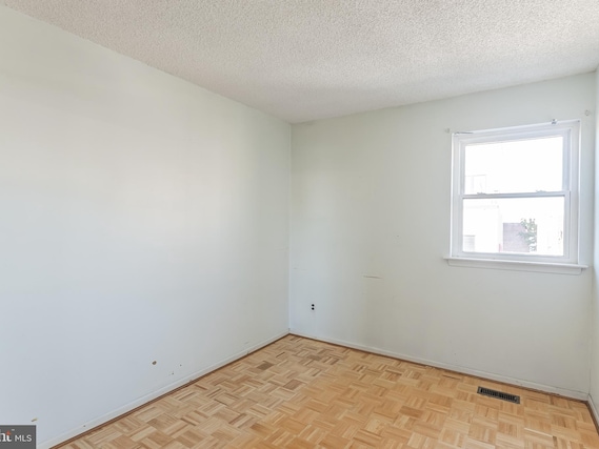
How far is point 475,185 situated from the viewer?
3.05 meters

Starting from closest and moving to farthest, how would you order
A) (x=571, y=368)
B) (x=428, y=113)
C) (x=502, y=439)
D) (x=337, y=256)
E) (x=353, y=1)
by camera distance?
(x=353, y=1), (x=502, y=439), (x=571, y=368), (x=428, y=113), (x=337, y=256)

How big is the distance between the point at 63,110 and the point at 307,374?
274 centimetres

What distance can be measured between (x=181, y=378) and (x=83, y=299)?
3.62 feet

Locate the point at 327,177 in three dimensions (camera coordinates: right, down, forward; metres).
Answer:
(0.33, -0.54, 3.81)

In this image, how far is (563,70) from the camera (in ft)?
8.26

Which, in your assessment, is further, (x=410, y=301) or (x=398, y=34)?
(x=410, y=301)

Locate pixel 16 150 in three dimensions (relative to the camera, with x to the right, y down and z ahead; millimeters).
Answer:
(-1586, -413, 1865)

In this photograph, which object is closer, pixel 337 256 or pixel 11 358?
pixel 11 358

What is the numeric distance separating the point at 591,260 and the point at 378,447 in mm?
2100

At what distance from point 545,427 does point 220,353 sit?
2.58 metres

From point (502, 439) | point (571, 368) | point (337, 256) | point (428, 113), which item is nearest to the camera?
point (502, 439)

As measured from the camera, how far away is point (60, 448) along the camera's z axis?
1.99 m

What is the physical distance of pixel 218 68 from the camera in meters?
2.57

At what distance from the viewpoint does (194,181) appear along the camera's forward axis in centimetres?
290

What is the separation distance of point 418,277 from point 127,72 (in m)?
3.01

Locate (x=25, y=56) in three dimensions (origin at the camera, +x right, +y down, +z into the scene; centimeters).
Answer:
(-156, -96, 190)

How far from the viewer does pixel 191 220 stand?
288 cm

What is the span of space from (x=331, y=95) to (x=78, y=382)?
117 inches

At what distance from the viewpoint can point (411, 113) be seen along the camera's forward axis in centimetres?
328

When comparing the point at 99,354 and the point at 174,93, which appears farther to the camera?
the point at 174,93

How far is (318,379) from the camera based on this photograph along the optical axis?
9.55ft

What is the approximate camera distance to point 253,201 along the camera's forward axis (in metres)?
3.56
